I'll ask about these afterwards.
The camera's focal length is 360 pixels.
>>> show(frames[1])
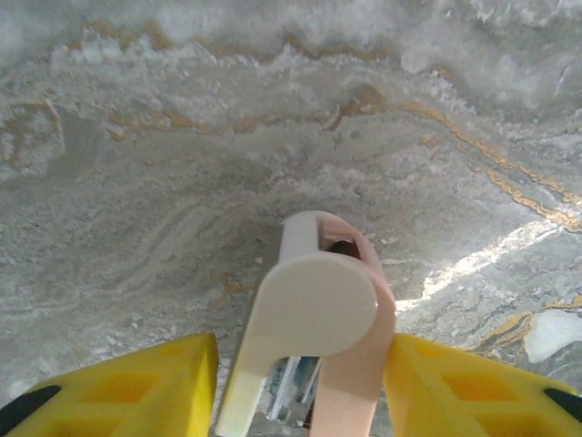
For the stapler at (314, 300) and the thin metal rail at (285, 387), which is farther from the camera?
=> the thin metal rail
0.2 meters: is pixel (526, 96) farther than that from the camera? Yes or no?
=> no
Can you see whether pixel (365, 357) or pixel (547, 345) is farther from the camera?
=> pixel (547, 345)
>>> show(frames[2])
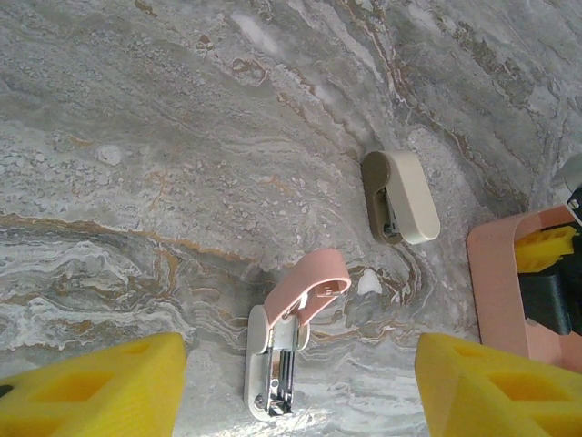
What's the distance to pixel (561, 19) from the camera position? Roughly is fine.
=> 0.40 meters
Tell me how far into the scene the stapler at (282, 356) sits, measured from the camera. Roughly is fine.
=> 0.20 meters
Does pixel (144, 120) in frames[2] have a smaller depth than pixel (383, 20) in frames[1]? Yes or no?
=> no
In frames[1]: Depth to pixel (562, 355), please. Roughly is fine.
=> 0.11 meters
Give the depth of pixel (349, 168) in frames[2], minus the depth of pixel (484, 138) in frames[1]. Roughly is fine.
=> 0.16 meters
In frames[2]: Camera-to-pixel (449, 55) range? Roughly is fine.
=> 0.30 meters
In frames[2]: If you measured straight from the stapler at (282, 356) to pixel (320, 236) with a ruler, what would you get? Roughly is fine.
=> 0.08 meters
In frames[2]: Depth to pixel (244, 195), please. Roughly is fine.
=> 0.21 meters
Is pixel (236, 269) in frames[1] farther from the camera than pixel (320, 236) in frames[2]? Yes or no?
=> no
